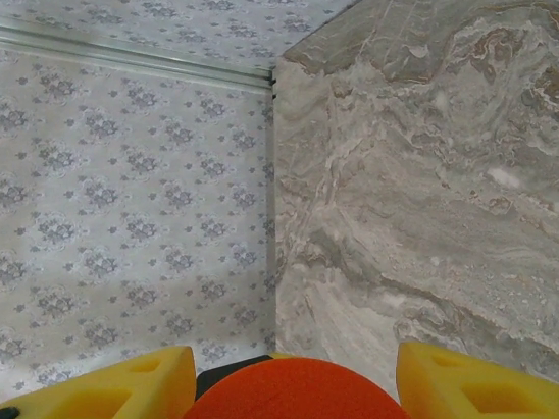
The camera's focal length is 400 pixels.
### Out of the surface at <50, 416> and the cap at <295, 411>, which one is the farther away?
the cap at <295, 411>

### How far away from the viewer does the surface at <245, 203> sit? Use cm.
79.8 centimeters

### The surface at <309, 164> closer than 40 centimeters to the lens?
no

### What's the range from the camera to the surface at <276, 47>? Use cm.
69.2 centimeters

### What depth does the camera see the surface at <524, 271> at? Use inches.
13.4 inches

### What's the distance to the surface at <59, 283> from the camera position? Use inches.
25.0 inches

